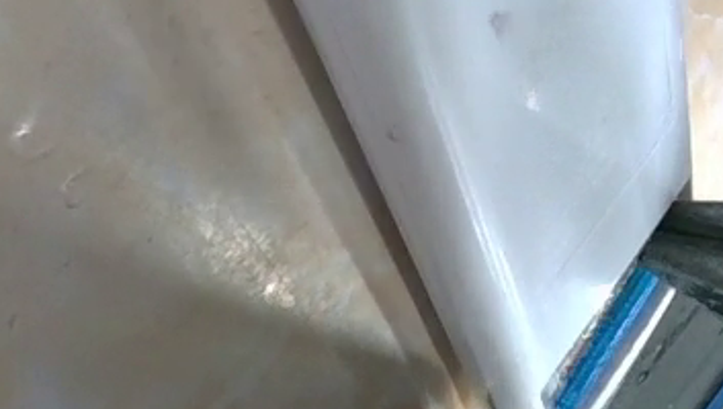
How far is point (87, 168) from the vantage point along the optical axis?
3.54 inches

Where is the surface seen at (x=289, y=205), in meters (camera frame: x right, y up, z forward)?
(-0.008, 0.000, 0.109)

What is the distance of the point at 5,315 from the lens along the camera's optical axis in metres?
0.089

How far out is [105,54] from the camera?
0.287ft

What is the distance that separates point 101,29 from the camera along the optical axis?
0.087 m

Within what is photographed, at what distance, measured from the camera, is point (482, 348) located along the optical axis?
0.410 ft

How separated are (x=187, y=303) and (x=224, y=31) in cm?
3.1

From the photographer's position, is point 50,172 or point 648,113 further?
point 648,113

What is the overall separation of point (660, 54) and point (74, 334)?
8.5 centimetres

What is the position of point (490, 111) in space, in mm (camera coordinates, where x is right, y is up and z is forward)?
(15, 10, 101)

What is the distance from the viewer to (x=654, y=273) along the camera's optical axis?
15.3cm

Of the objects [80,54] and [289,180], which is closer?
[80,54]

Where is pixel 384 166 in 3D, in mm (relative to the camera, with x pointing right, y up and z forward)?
(3, 4, 102)

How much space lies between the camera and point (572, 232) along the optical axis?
12.5 centimetres

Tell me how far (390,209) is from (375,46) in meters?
0.026

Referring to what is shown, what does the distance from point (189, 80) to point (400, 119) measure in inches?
0.86

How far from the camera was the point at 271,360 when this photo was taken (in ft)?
0.380

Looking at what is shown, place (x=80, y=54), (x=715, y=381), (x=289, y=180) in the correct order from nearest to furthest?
(x=80, y=54) < (x=289, y=180) < (x=715, y=381)

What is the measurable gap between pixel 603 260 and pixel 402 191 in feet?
0.149

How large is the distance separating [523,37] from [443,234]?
2.5cm

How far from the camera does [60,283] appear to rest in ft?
0.301

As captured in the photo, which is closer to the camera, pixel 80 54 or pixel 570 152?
pixel 80 54

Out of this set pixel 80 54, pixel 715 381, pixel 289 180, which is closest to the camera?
pixel 80 54
